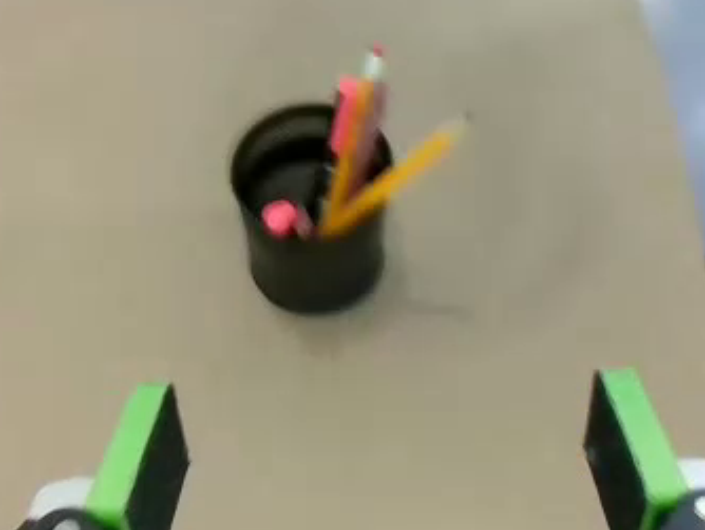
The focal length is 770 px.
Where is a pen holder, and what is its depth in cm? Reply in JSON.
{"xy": [305, 275], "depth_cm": 40.2}
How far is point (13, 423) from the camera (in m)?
0.40
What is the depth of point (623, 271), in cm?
46.4
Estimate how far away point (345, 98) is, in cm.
38.9
